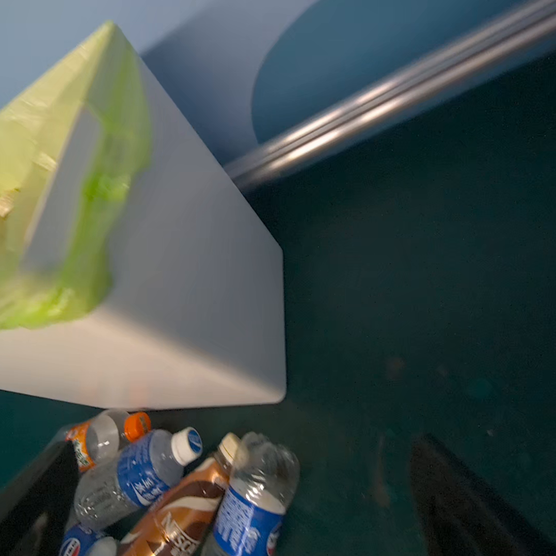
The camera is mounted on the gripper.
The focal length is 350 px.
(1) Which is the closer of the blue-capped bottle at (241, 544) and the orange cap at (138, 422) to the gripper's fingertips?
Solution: the blue-capped bottle
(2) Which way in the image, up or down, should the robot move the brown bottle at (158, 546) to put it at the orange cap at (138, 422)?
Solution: up
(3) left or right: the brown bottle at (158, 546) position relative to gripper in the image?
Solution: left
